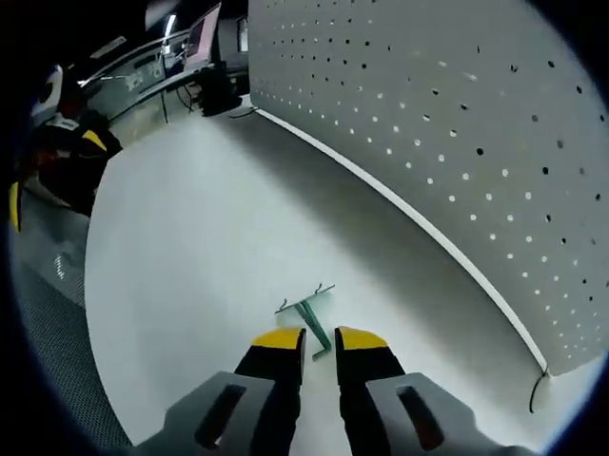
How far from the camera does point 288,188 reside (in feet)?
0.689

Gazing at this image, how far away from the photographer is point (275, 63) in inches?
8.92

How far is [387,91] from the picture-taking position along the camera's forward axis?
14.0 centimetres

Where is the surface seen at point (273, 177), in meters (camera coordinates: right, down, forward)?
(-0.049, -0.065, 0.221)

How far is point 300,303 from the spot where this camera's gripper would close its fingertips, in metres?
0.025

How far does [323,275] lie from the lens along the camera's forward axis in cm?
15.3

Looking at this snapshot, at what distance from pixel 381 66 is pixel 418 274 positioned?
19.1 cm

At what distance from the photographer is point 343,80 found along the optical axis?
167 millimetres

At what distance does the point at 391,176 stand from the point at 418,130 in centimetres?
6.1

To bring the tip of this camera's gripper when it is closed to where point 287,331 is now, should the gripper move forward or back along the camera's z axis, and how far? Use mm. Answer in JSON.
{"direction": "back", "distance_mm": 33}

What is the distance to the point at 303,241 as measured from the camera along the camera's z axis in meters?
0.171

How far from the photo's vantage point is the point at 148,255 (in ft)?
0.487

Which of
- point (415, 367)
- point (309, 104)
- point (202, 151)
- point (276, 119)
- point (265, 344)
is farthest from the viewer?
point (276, 119)

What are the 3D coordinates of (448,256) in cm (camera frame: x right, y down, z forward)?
(13.3, 2.3, 17.0)

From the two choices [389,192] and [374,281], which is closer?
[374,281]

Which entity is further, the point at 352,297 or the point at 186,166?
the point at 186,166

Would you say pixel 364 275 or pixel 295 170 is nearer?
pixel 364 275

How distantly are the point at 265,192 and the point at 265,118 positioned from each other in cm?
22.4

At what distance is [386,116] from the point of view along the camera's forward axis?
15.8 cm

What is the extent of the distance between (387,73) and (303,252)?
0.583ft

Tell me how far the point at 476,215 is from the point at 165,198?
13.06 inches

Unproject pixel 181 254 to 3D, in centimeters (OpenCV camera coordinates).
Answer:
(-12.3, 1.9, 15.4)

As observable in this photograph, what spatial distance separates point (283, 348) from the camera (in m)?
0.077

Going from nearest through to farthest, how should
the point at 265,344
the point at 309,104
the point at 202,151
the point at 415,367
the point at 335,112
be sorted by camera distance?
the point at 265,344, the point at 415,367, the point at 335,112, the point at 309,104, the point at 202,151

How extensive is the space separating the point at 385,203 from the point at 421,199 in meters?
0.041

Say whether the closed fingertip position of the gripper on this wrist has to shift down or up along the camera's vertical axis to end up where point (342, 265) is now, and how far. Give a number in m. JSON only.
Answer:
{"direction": "up", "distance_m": 0.030}

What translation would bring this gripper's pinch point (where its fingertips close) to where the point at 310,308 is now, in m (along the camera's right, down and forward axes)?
(-0.015, -0.002, 0.009)
